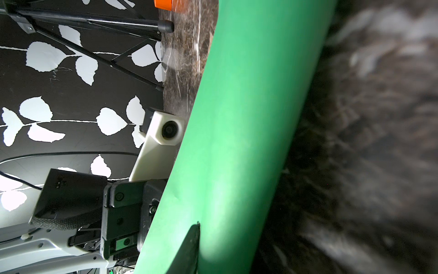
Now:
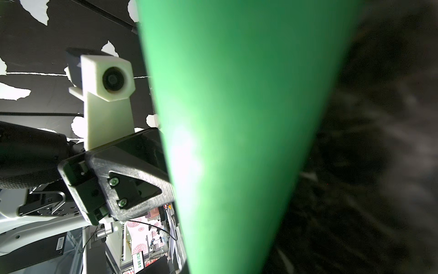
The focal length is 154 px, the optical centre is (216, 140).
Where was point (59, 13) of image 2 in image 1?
[102, 77]
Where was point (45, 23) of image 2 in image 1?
[90, 84]
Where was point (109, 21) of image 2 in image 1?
[138, 81]
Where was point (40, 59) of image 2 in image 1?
[79, 109]
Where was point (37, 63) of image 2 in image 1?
[77, 113]
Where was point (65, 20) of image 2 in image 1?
[105, 81]
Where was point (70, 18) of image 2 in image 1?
[109, 80]
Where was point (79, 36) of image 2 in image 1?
[113, 92]
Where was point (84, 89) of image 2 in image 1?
moved
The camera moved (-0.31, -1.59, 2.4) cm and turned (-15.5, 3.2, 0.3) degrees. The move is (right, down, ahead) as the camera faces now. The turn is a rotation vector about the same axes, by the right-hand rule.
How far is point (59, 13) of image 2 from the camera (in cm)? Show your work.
Match in image 1: (102, 77)
Lens distortion: small, but non-square pixels can throw off triangulation
Estimated depth: about 42.0 cm
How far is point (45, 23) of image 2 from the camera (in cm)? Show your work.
Match in image 1: (90, 84)
Lens distortion: small, but non-square pixels can throw off triangulation
Estimated depth: about 41.7 cm
